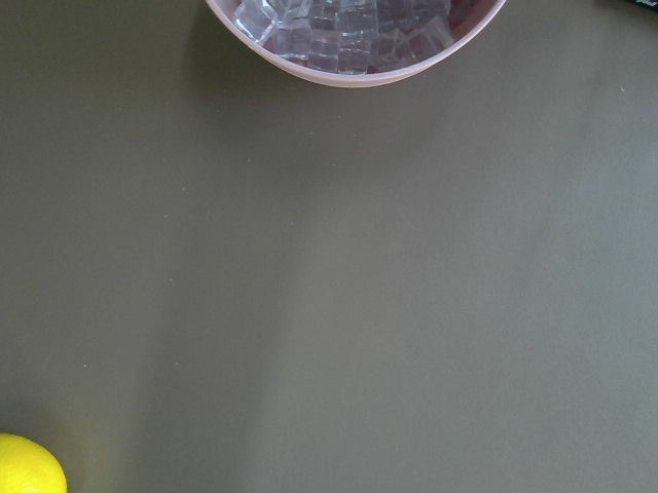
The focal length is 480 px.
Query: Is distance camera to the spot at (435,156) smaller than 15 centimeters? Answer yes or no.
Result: No.
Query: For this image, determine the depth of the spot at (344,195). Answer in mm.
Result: Roughly 358 millimeters from the viewpoint.
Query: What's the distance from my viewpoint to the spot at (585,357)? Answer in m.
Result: 0.357 meters.
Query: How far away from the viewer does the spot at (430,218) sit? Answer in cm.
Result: I'd say 35.7 centimeters.
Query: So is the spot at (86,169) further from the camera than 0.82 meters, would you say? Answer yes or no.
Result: No.
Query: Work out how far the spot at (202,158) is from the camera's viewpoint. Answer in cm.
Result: Somewhere near 35.8 centimeters.
